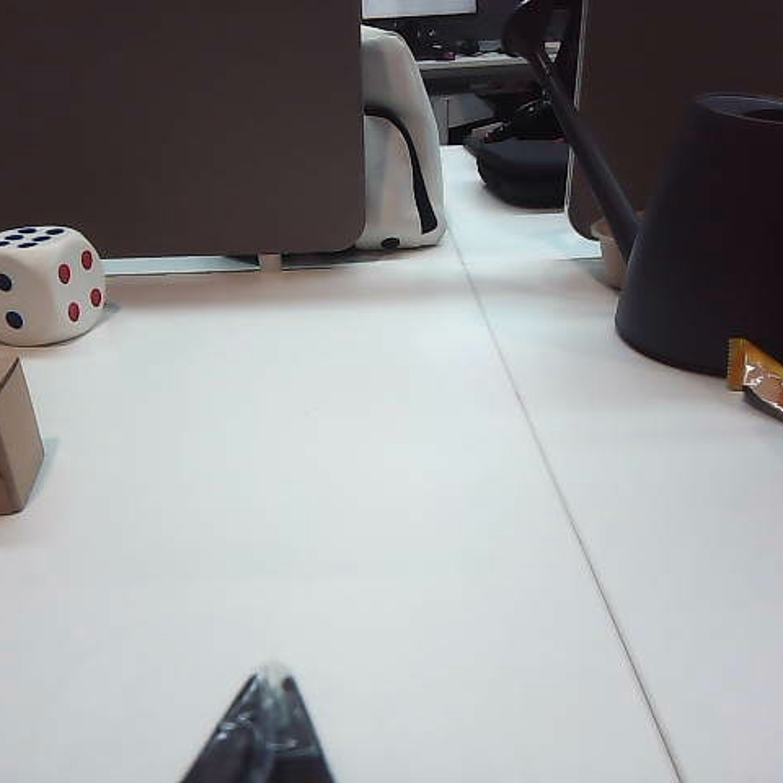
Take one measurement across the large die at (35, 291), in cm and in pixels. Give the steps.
Real size ≈ 10.0 cm
Edges: (35, 227), (35, 345)
Apparent size = 345 − 227 = 118 px
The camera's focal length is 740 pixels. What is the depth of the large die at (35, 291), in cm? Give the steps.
Distance = focal length × real size / apparent size = 740 × 10.0 / 118 = 62.7 cm
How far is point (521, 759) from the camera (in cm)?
26.4
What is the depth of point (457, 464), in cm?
43.6
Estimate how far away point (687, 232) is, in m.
0.513
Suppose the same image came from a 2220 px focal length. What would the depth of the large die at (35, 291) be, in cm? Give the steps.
Distance = focal length × real size / apparent size = 2220 × 10.0 / 118 = 188.1 cm
